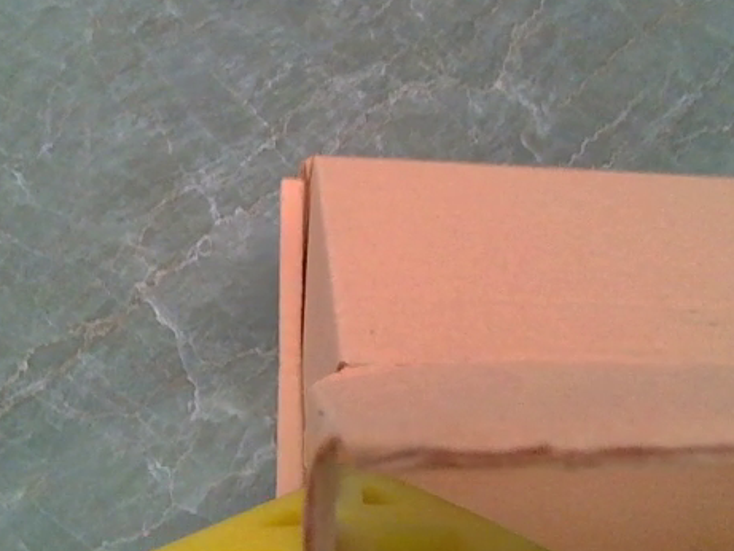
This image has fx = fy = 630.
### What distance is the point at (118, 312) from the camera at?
About 18.1 cm from the camera.

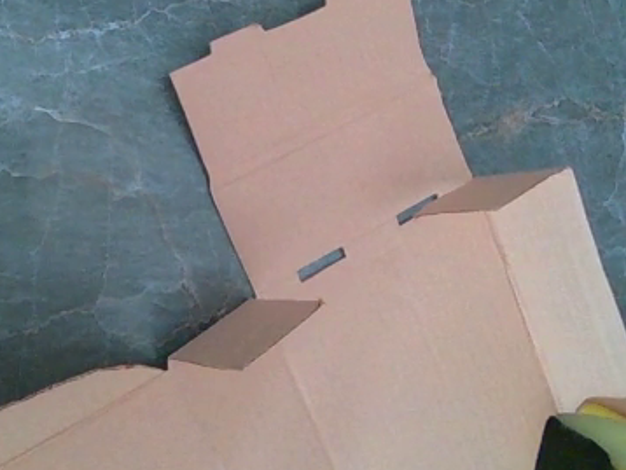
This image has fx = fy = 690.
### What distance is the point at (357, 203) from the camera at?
About 25.9 cm from the camera.

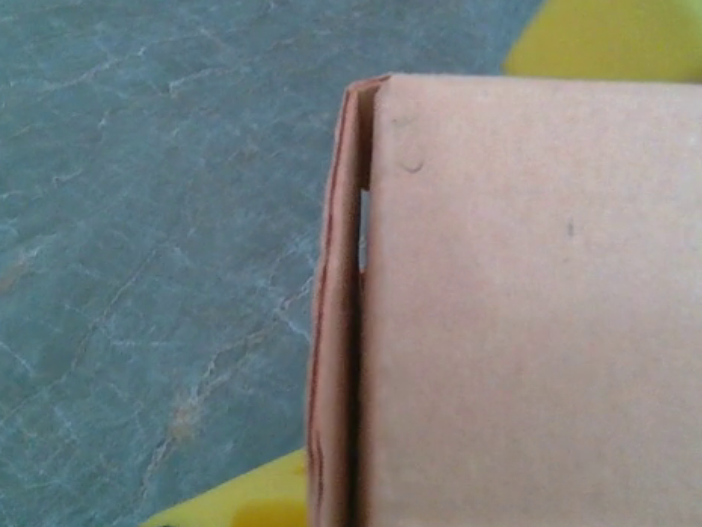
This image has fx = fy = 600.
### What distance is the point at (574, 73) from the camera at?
About 10.0 cm from the camera.

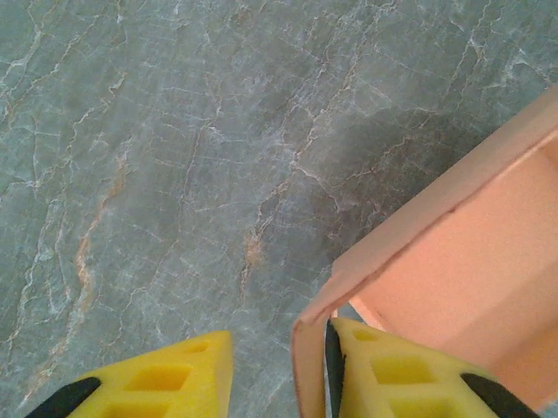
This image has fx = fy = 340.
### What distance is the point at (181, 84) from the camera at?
About 22.4 cm from the camera.

